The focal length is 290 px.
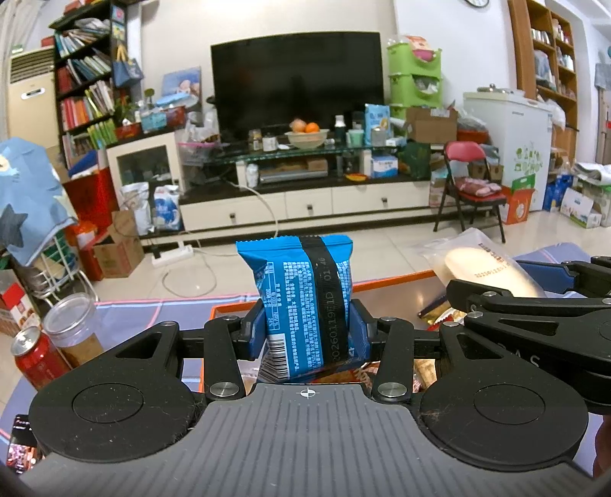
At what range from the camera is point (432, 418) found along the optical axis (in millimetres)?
51

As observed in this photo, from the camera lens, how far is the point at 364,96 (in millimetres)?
1528

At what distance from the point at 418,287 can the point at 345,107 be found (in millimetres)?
1509

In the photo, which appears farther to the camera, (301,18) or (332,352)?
(301,18)

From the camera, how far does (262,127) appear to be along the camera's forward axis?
5.183 ft

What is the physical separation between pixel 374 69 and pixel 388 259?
1118 millimetres

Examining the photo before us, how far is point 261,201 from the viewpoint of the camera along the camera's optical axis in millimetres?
1435

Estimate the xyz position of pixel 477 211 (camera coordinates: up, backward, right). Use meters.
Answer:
(0.181, -1.614, 1.070)

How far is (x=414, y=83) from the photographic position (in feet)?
5.121

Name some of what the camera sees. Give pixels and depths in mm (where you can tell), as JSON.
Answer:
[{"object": "clear lidded jar", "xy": [75, 331]}, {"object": "red can", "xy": [33, 359]}, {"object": "bun", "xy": [481, 268], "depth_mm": 169}, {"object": "phone", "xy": [21, 449]}, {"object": "blue snack packet", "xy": [302, 302], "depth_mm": 135}]

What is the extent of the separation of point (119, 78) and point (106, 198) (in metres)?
0.813

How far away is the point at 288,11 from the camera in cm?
153.6

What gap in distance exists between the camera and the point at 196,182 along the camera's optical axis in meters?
1.589

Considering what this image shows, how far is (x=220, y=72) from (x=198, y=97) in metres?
0.339

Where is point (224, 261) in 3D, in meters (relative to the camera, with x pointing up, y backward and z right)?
(-0.107, -1.371, -0.436)

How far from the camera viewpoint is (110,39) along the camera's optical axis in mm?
1162

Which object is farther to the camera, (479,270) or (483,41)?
(483,41)
